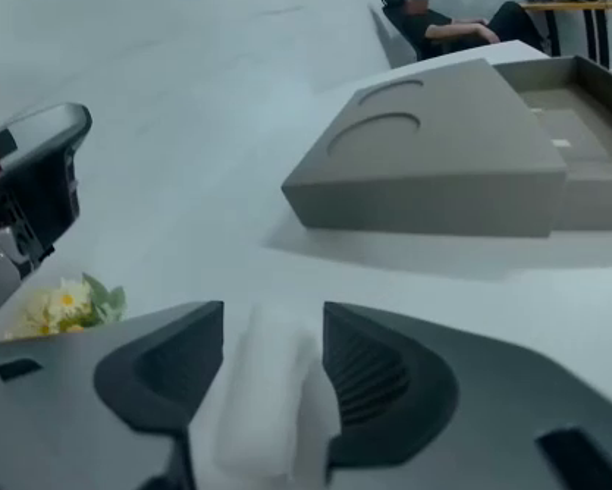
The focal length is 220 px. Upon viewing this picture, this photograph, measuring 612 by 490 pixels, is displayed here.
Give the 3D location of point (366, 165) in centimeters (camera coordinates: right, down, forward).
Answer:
(4.5, -5.7, 15.5)

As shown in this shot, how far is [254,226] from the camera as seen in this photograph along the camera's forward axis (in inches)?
10.11

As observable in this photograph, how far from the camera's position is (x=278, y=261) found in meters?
0.208

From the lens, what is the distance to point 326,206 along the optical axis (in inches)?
7.23

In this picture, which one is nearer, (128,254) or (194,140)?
(128,254)

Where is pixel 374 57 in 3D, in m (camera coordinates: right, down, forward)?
(0.480, -1.131, 1.075)

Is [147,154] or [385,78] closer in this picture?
[147,154]

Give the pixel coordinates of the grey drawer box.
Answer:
(433,154)

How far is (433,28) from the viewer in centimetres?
89.7

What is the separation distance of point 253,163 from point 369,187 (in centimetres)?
30.2

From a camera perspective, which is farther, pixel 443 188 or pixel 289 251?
pixel 289 251

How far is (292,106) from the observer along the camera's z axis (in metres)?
0.542

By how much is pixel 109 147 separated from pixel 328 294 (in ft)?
1.188

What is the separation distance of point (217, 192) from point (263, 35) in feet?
1.545

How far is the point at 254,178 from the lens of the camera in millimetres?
342

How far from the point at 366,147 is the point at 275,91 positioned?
1.517ft

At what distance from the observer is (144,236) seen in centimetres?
30.7

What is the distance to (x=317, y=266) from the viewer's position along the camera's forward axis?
0.188 metres
